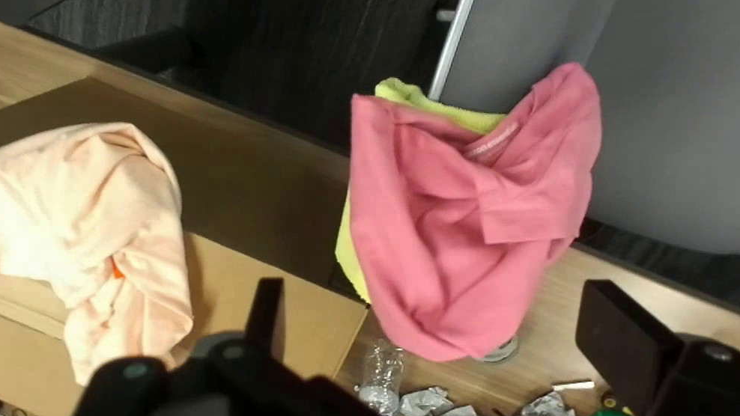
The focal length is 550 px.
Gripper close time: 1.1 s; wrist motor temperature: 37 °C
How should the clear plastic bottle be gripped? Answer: Gently, to avoid crushing it
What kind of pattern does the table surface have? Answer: Light wood grain
Guess how far the peach garment near column 82, row 242 is from the lens. Answer: It's 504 millimeters away.
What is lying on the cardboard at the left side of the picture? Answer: A crumpled peach cloth
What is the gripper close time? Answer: The gripper close time is 1.1 s.
Does the spot at column 476, row 31 lie beyond 600 millimeters of the camera? Answer: No
